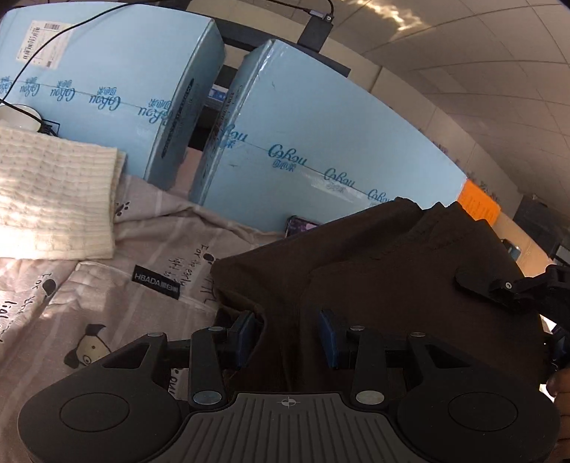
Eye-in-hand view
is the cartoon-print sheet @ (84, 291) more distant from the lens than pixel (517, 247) no
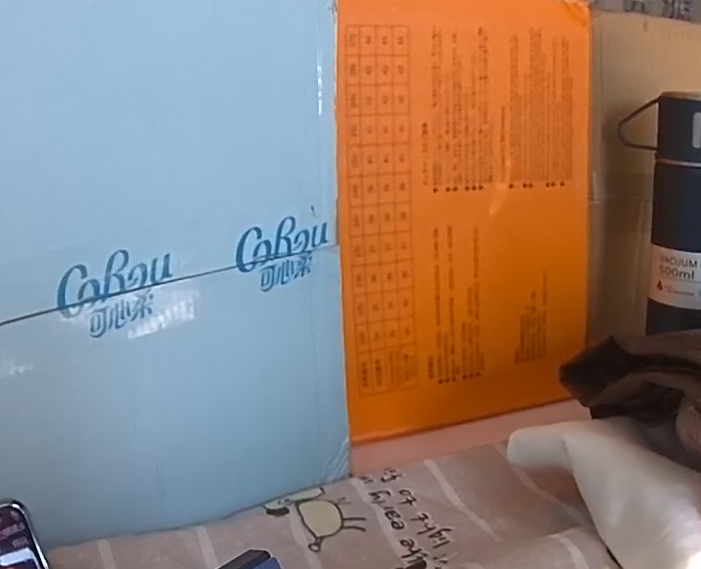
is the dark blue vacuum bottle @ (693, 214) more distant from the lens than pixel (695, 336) yes
